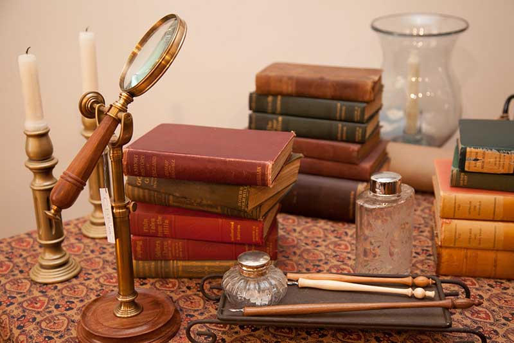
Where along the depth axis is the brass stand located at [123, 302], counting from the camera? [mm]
1102 mm

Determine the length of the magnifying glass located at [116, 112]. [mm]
253 mm

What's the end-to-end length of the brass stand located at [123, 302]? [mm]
288 mm

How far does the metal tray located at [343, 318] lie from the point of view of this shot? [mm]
1060 mm

